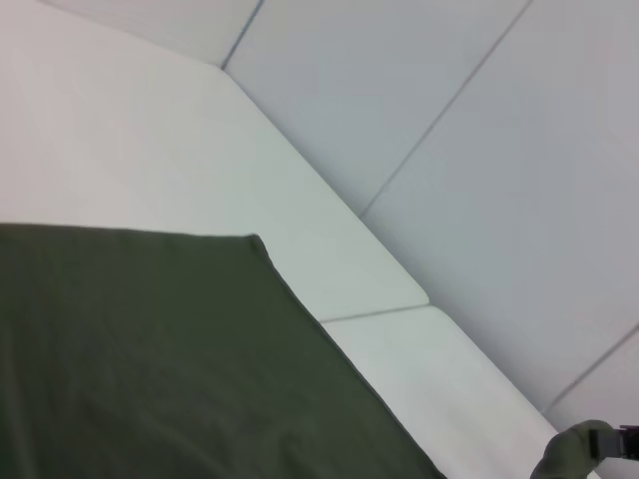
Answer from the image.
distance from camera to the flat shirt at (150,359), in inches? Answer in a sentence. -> In this image, the depth of the flat shirt at (150,359) is roughly 16.9 inches.
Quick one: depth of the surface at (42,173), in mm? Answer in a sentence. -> From the viewpoint of this photo, the surface at (42,173) is 540 millimetres away.
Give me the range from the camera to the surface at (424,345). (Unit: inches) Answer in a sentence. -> The distance between the lens and the surface at (424,345) is 29.2 inches.
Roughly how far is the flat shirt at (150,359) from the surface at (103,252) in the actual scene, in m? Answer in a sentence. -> The estimated distance from the surface at (103,252) to the flat shirt at (150,359) is 0.117 metres.
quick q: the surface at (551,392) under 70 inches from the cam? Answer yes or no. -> yes
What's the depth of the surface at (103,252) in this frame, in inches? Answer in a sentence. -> The surface at (103,252) sits 19.7 inches from the camera.
